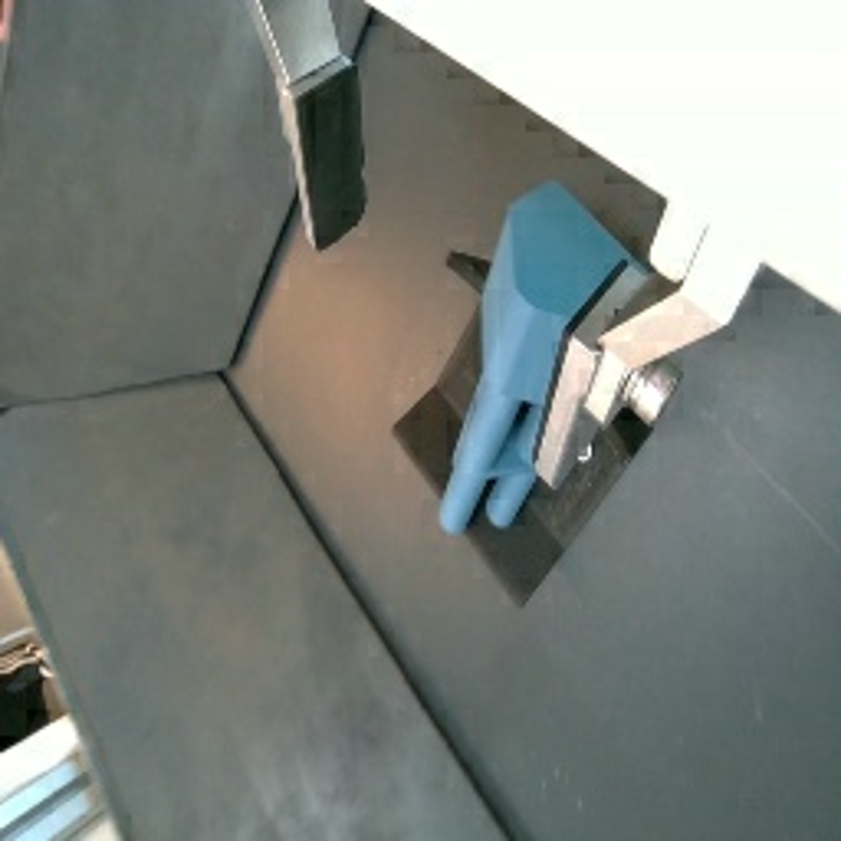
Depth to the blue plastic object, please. 0.203 m
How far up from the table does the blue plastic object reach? 0.133 m
